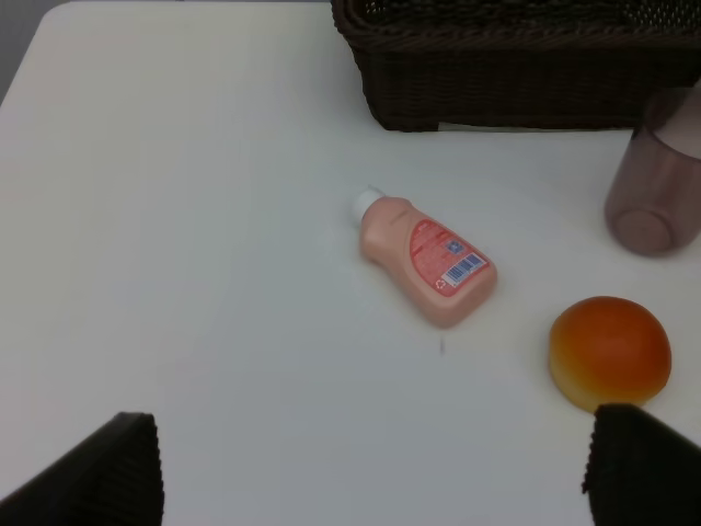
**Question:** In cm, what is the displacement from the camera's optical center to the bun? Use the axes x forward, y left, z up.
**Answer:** 36.5, -14.1, -4.7

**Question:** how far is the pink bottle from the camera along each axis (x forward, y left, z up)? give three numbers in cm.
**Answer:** 41.1, -5.4, -0.5

